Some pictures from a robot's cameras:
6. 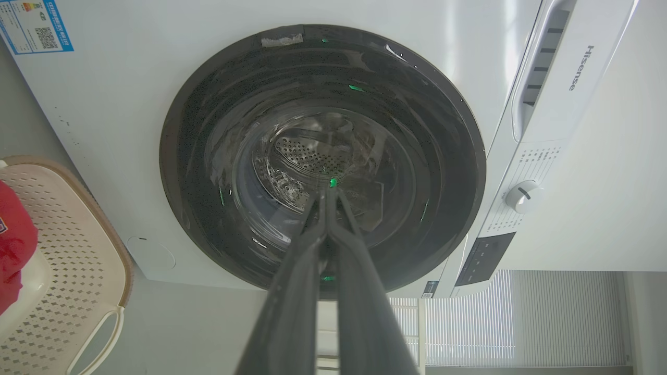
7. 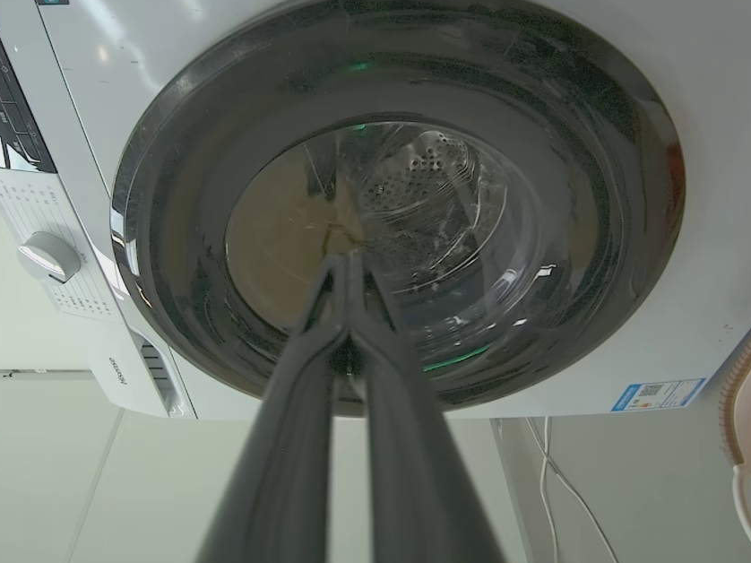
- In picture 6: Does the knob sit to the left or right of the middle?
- Right.
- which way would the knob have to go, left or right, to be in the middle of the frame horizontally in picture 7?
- Right.
